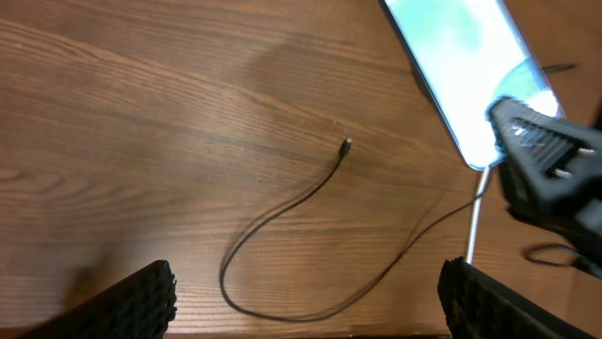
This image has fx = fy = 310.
Question: In this picture, how far from the camera is pixel <262, 255>? No need to be exact.
Answer: 18 inches.

Question: how far away is pixel <423, 221> from the camera in this shot
No need to be exact.
Answer: 23 inches.

Question: I'm wondering how far pixel <544, 40> is from pixel <423, 221>. No need to be exact.
Answer: 20 inches.

Question: Is the camera closer to pixel <544, 40> than to pixel <327, 147>?
Answer: Nope.

Question: From the camera, how far is pixel <270, 276>? No need to be exact.
Answer: 19 inches.

Question: what is distance between pixel <270, 276> and pixel <582, 318>
No need to be exact.
Answer: 33 inches.

Question: Out of pixel <173, 185> and pixel <582, 318>, which one is the farther away?
Answer: Pixel <582, 318>.

